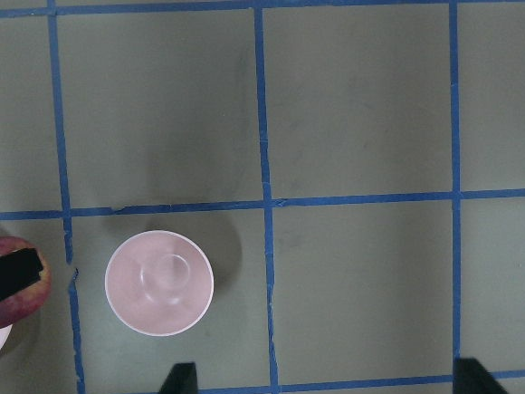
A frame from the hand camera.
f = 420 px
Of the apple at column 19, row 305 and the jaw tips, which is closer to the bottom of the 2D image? the jaw tips
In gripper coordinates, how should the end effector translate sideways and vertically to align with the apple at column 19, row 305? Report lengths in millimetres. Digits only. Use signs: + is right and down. (-253, 40)
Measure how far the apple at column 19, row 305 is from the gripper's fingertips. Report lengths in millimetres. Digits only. 326
